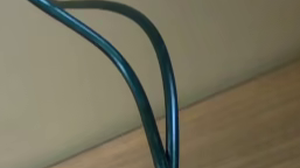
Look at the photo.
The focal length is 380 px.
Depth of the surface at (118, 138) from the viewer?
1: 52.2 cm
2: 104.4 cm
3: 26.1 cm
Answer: 1: 52.2 cm
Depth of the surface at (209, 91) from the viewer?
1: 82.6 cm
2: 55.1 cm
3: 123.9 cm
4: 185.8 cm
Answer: 2: 55.1 cm
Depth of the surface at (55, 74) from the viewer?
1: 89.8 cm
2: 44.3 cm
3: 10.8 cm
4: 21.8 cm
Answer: 2: 44.3 cm
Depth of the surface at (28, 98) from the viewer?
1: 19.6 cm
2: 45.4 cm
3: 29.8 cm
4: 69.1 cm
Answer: 2: 45.4 cm
